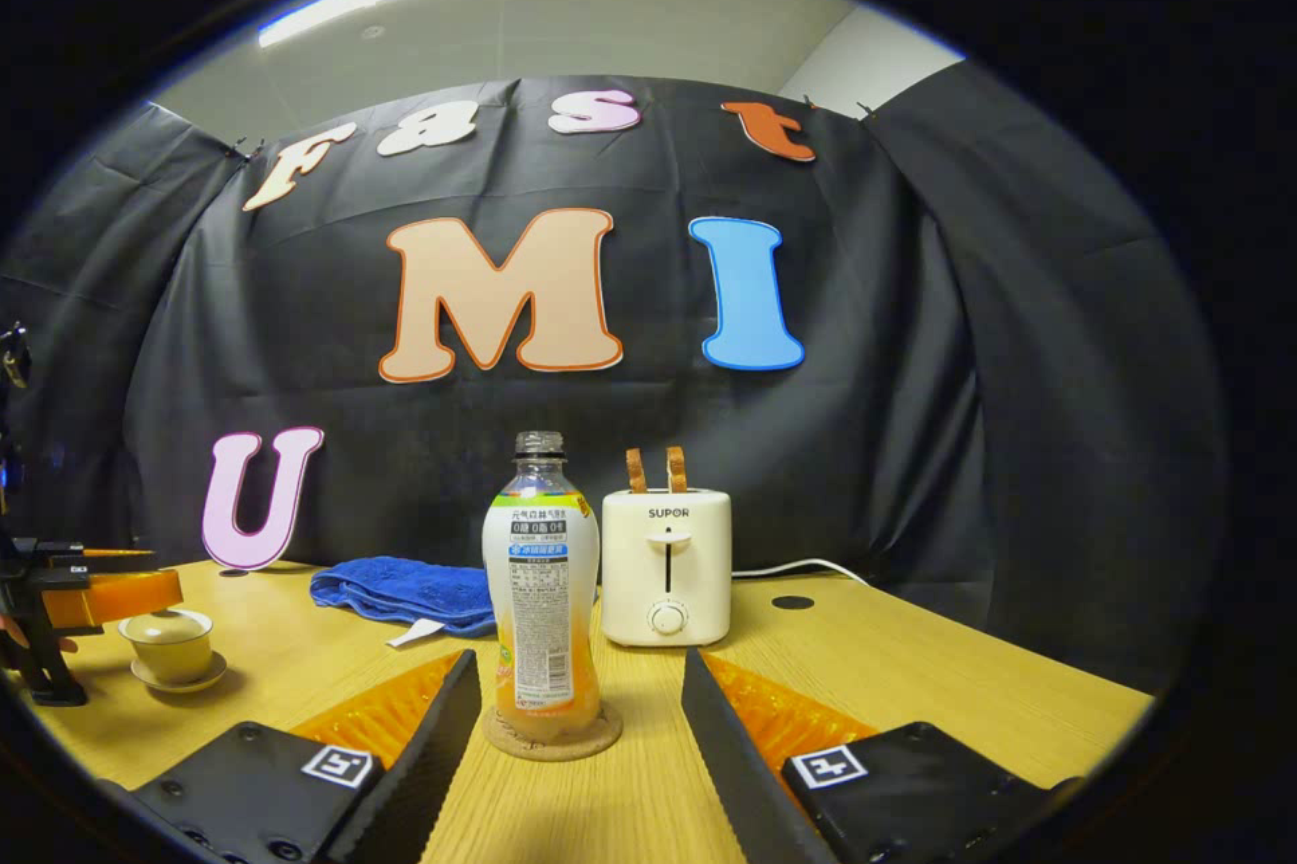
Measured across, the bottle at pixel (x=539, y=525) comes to 0.058 meters.
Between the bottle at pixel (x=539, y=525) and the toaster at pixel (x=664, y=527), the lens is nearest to the bottle.
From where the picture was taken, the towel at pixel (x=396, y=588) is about 0.526 meters away.
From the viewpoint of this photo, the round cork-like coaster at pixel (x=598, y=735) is 0.243 meters away.
